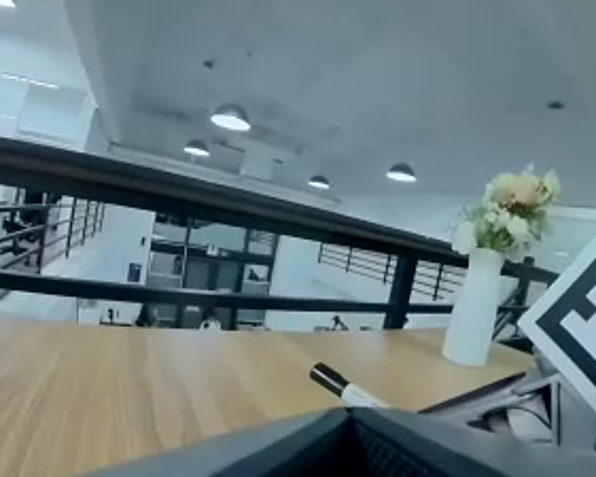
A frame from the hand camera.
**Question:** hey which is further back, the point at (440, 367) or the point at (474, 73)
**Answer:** The point at (474, 73)

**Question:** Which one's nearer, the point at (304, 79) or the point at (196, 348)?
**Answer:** The point at (196, 348)

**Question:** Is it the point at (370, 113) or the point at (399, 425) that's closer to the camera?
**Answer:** The point at (399, 425)

